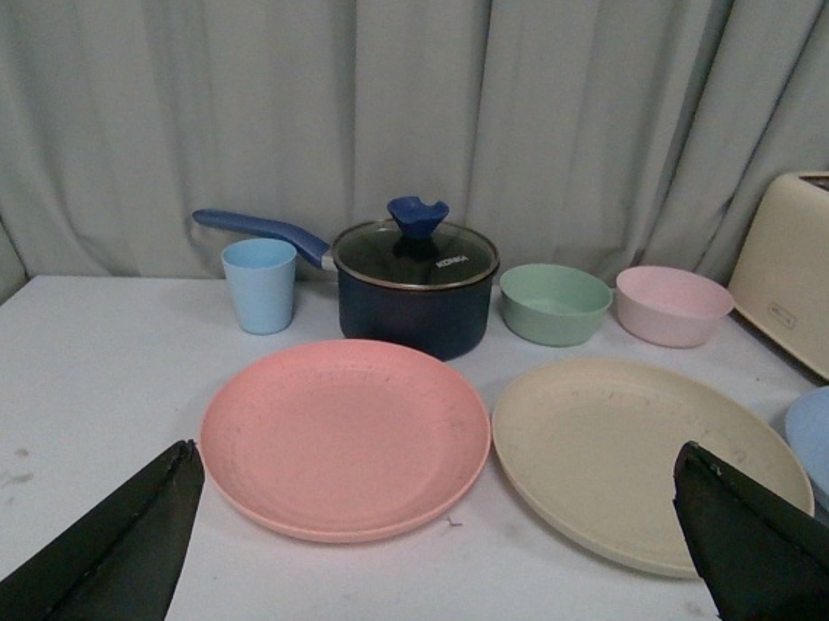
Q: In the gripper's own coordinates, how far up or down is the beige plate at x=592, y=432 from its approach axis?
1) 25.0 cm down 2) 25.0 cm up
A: 1
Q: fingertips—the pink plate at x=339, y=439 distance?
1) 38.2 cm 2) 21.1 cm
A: 1
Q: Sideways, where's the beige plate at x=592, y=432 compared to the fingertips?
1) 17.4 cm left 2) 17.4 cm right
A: 2
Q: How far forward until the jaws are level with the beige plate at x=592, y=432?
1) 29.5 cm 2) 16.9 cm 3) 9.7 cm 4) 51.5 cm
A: 1
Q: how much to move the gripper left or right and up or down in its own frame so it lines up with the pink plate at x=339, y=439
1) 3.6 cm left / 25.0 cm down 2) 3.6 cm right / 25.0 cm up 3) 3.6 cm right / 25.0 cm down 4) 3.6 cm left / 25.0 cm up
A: 1
